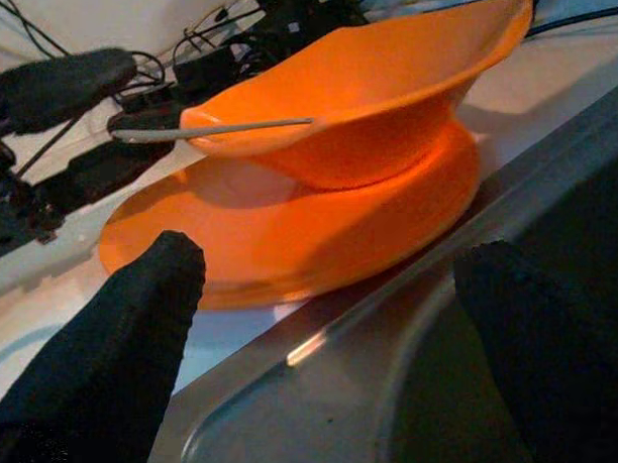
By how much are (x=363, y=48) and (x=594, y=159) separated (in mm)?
172

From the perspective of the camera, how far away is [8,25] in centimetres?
56.2

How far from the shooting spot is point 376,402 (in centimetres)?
13.3

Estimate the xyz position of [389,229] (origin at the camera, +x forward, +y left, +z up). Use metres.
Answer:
(0.186, -0.037, 0.001)

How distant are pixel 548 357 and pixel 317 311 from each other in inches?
4.30

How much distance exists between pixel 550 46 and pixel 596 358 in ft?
1.205

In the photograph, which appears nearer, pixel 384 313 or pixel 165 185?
pixel 384 313

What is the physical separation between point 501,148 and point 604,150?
50 mm

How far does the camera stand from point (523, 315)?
0.077 m

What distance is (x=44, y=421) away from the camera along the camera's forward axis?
5.2 cm

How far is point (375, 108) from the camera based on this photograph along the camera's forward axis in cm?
15.2

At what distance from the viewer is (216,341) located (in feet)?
0.585

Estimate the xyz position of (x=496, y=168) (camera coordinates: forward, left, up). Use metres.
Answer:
(0.219, -0.102, 0.034)

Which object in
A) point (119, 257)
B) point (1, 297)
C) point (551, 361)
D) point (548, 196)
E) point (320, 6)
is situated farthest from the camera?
point (320, 6)

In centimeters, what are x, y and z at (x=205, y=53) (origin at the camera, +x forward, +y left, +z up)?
(47.9, 12.4, 21.4)

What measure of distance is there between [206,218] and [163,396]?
0.194 m

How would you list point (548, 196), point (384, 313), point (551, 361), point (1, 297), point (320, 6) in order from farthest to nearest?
point (320, 6), point (1, 297), point (548, 196), point (384, 313), point (551, 361)

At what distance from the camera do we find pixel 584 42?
0.321 metres

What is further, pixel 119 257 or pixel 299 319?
pixel 119 257

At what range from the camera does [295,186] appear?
26.2 cm

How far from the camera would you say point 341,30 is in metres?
0.309

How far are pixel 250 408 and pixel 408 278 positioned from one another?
80mm

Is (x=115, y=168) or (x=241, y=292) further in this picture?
(x=115, y=168)
